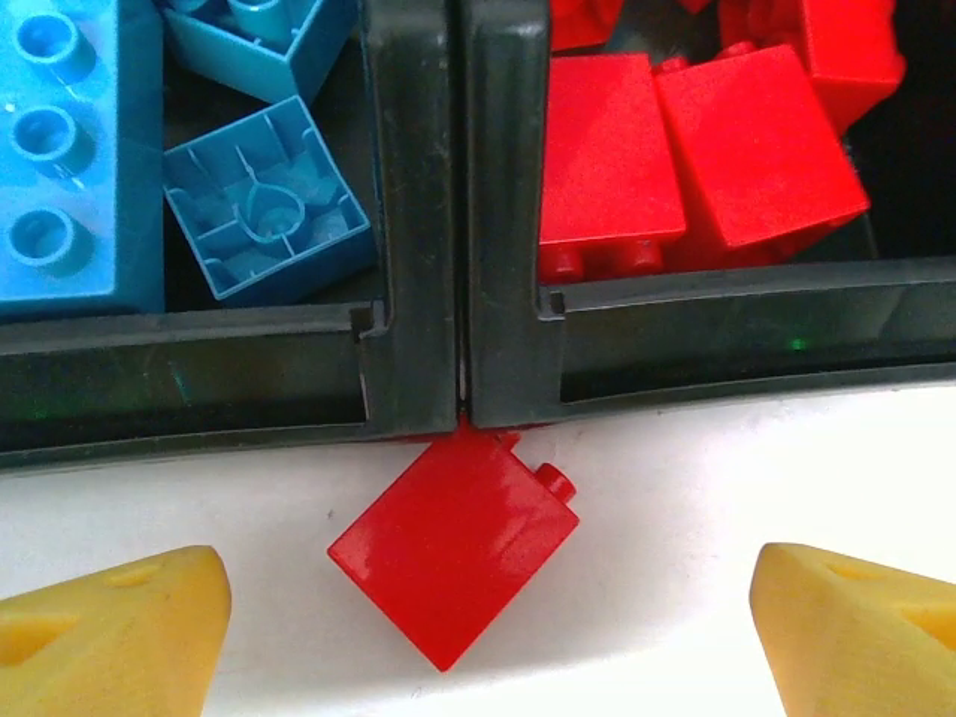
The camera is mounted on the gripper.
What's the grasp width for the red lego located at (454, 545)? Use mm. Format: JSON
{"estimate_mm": 38}
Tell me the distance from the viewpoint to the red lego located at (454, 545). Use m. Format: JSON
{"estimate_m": 0.111}
